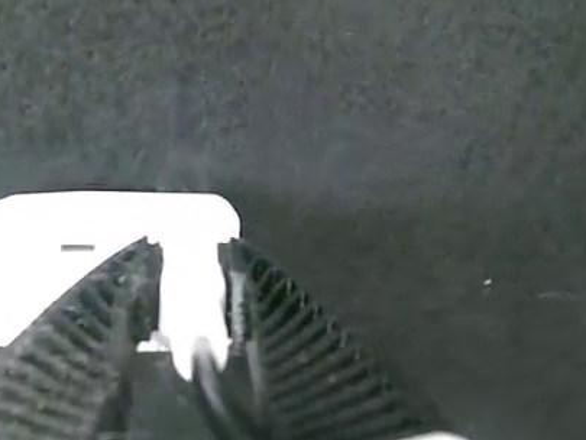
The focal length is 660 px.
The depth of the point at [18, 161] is 13 cm.
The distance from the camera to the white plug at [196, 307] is 12 cm.
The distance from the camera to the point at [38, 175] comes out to 13 cm.
